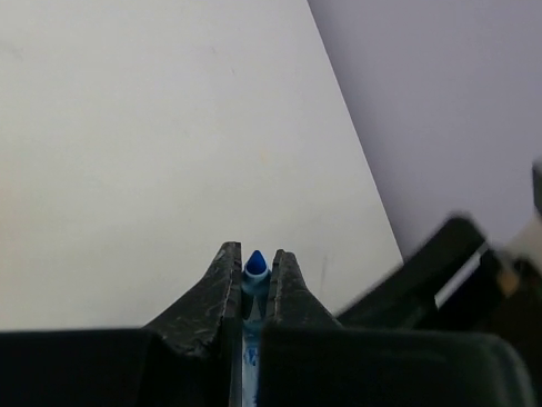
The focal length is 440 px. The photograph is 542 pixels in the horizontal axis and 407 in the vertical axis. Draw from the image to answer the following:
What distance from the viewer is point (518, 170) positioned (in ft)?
2.190

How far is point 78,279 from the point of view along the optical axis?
37.3 cm

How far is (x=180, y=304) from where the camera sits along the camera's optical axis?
9.6 cm

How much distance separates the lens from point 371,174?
2.714 ft

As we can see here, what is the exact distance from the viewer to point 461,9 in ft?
2.209

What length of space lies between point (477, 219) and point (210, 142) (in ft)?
1.543

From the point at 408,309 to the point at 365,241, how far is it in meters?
0.499

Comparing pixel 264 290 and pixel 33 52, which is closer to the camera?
pixel 264 290

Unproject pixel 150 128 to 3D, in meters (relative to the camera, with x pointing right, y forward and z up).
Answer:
(-0.129, 0.472, 0.080)

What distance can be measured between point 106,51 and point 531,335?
0.453m

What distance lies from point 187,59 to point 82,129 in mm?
181

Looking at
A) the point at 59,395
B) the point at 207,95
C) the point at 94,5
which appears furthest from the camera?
the point at 207,95

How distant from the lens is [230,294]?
10.2cm

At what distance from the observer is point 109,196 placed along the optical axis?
1.363 feet

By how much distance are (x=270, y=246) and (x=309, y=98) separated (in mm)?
283

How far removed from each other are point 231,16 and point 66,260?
1.400ft

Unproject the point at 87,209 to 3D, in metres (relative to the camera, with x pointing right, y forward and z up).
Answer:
(-0.166, 0.396, -0.006)

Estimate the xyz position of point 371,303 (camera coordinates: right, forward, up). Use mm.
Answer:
(50, 216, -50)

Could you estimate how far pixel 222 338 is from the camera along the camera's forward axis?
0.077 metres

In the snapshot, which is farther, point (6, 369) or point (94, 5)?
point (94, 5)

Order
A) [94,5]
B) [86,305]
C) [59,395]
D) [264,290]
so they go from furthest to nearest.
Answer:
[94,5]
[86,305]
[264,290]
[59,395]

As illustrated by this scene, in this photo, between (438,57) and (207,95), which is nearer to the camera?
(207,95)

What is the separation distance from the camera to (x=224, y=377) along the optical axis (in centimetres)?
7.0
